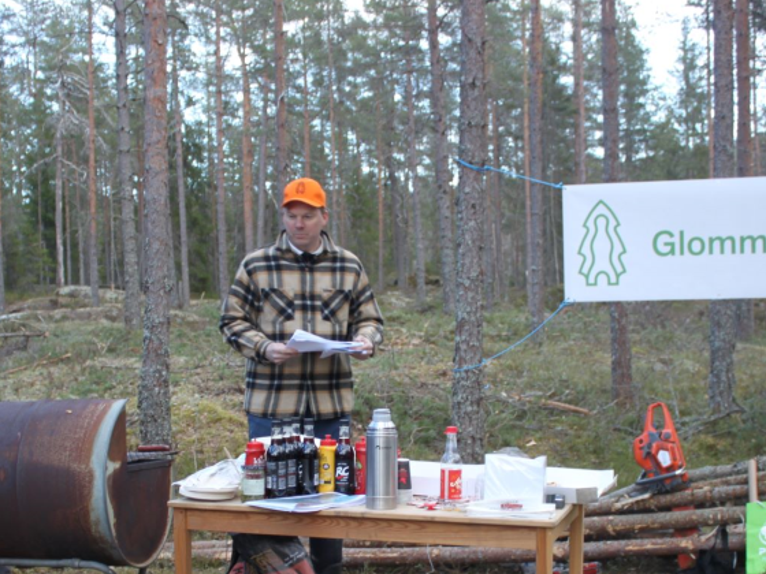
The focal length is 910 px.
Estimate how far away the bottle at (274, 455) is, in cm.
353.3
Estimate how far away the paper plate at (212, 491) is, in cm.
356.8
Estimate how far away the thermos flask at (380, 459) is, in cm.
333.4
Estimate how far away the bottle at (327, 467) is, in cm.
359.4
